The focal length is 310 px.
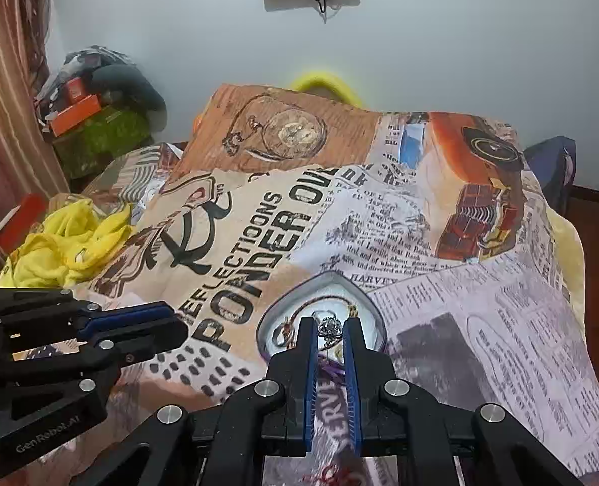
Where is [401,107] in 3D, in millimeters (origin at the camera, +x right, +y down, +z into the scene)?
(451, -620, 1256)

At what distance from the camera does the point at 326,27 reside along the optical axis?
1.09 metres

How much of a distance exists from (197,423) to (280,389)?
24mm

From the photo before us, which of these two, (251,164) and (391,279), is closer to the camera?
(391,279)

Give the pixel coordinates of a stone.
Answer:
(329, 328)

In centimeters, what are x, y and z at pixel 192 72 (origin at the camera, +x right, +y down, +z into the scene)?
(-56.5, -87.6, 136.3)

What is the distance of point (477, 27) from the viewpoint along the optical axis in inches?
35.19

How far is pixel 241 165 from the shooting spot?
0.54 m

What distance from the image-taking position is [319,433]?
0.19m

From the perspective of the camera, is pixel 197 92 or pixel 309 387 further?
pixel 197 92

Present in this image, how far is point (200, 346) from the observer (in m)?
0.26

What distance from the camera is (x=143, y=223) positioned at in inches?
22.67

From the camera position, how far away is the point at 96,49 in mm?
1151

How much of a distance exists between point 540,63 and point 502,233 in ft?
4.01

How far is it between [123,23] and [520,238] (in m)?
1.96

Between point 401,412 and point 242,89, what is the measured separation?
0.74 m

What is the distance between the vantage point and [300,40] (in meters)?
1.16

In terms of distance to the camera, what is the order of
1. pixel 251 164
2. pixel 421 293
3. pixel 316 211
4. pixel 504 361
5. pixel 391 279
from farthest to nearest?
pixel 251 164 → pixel 316 211 → pixel 391 279 → pixel 421 293 → pixel 504 361
